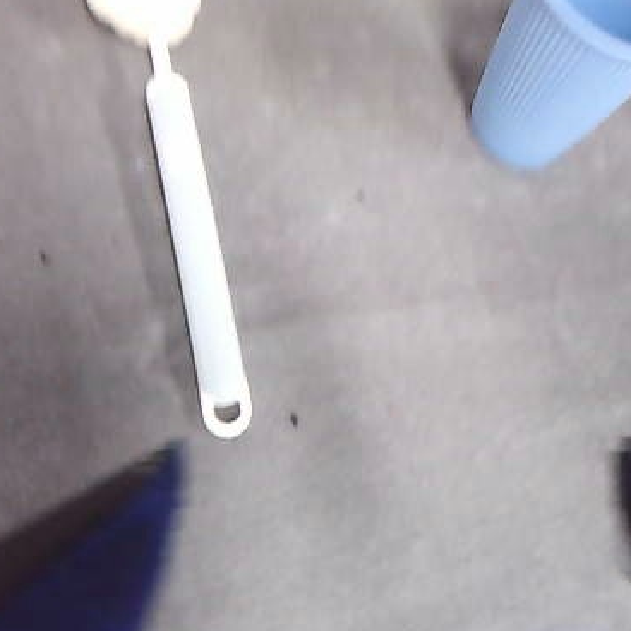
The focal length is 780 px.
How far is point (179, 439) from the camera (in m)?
0.310
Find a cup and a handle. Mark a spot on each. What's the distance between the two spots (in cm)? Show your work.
Cup: at (607, 7), depth ≈ 38.7 cm
Handle: at (208, 307), depth ≈ 32.6 cm
Gap across the image ≈ 23.6 cm
Depth gap = 38.7 − 32.6 = 6.1 cm
Total distance = √(gap across the image² + depth gap²) = √(23.6² + 6.1²) = 24.4 cm
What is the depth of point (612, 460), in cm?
36.9
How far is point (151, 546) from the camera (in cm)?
11.6
